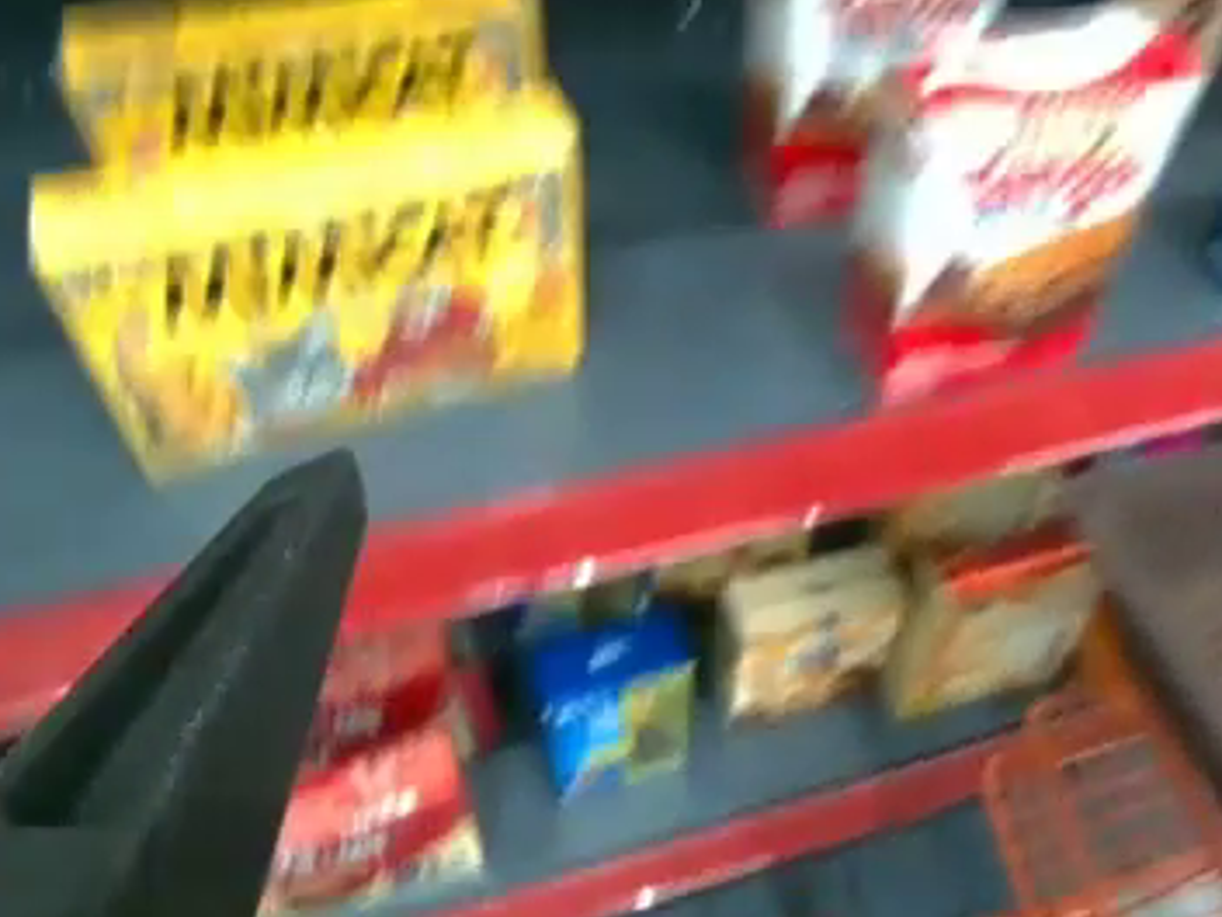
How far off is the yellow box seen at [300, 283] from whoever took this picture? Tell me briefly.

The range from the camera to the yellow box seen at [300, 283] is 391 mm.

Guess the length of the yellow box seen at [300, 283]. Tell me briefly.

The object referred to as the yellow box seen at [300, 283] is roughly 175 mm long.

